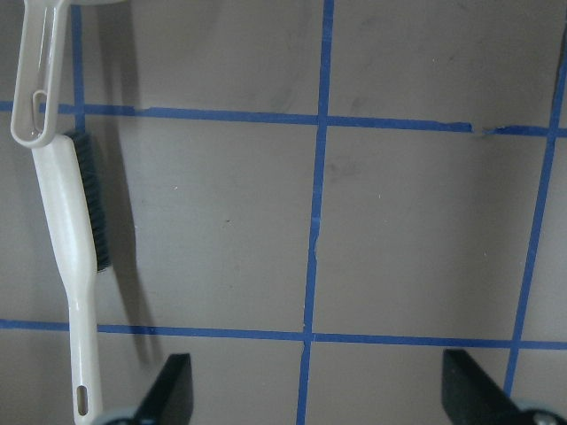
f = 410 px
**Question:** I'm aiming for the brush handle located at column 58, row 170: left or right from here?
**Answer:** Left.

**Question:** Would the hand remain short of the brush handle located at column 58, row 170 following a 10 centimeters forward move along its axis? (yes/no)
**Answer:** Yes.

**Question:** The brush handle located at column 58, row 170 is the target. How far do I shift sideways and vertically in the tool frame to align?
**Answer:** Left: 21.7 centimeters; up: 7.7 centimeters.

